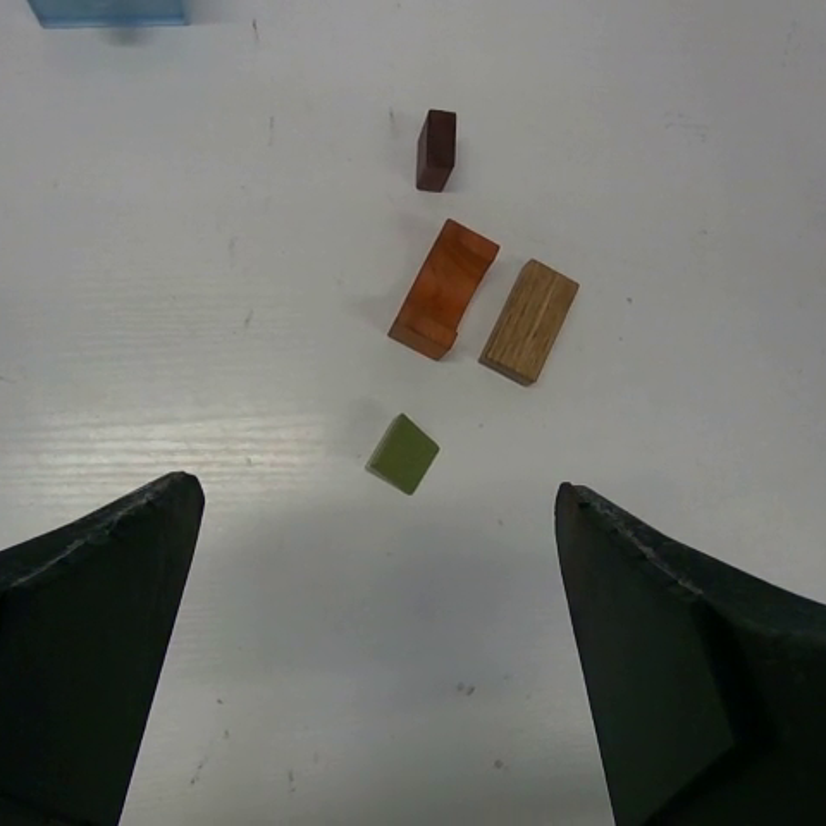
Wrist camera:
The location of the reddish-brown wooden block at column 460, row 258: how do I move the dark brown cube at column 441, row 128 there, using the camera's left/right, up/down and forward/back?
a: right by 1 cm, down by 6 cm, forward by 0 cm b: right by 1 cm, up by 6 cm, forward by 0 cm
a: right by 1 cm, down by 6 cm, forward by 0 cm
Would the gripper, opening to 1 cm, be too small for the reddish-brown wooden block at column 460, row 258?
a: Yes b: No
a: Yes
